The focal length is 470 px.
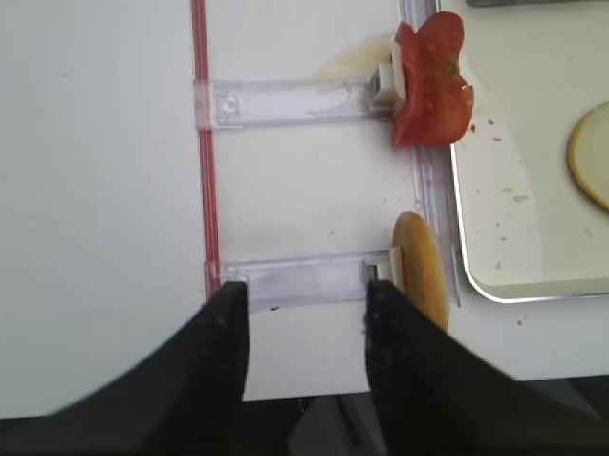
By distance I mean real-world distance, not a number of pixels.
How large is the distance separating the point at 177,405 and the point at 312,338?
29.9cm

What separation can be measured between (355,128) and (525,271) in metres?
0.171

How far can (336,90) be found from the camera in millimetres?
367

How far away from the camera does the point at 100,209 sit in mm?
358

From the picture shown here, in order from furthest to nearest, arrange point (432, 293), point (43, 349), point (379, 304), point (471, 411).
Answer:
point (43, 349), point (432, 293), point (379, 304), point (471, 411)

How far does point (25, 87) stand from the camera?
0.361 meters

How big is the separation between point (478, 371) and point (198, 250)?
30.2cm

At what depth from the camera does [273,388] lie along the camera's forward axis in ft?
1.165

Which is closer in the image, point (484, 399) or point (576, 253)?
point (484, 399)

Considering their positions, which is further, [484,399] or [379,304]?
[379,304]

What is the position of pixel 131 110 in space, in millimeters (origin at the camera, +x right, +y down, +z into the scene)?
(-135, -92, 363)

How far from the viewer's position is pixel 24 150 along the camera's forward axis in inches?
14.15

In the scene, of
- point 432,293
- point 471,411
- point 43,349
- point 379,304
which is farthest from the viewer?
point 43,349

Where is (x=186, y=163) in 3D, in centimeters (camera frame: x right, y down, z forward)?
(-9.1, -5.0, 36.2)

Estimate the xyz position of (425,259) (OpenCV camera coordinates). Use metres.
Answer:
(0.069, 0.018, 0.269)

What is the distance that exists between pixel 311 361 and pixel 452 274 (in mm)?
126

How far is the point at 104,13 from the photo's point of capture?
14.38 inches

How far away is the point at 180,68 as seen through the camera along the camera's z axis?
0.365 metres

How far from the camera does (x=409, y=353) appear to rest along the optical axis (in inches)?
3.28

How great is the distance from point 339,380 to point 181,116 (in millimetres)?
235

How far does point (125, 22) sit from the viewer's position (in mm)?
365

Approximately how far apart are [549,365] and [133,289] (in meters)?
0.319

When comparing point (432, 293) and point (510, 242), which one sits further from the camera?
point (510, 242)
